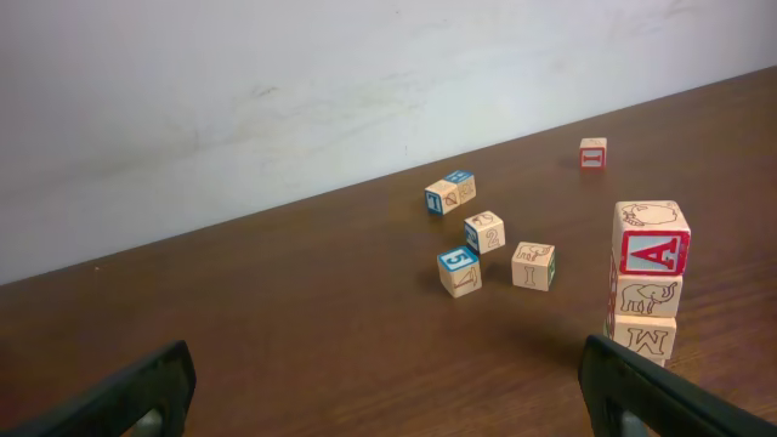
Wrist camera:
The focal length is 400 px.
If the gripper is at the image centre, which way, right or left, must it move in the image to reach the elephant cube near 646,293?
right
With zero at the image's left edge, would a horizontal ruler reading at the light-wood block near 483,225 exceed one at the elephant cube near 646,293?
no
